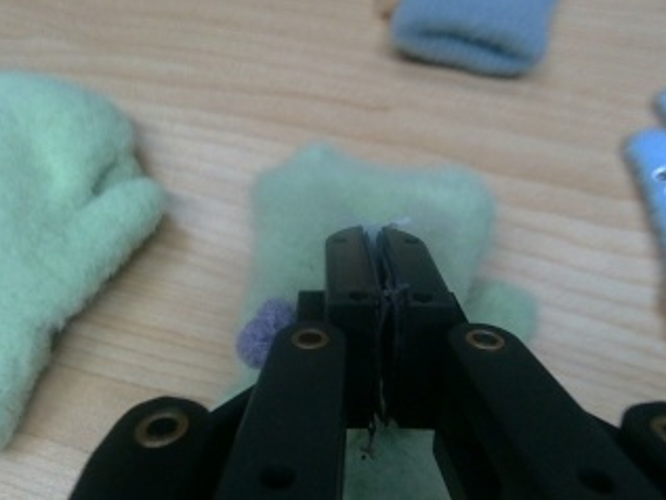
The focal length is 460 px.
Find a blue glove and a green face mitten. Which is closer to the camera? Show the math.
Blue glove: pixel (475, 32), depth ≈ 16.5 cm
Green face mitten: pixel (26, 211), depth ≈ 13.1 cm
Depths: 13.1 < 16.5
Closer: green face mitten
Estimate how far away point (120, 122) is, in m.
0.152
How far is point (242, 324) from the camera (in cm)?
13.1
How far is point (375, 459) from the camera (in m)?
0.096
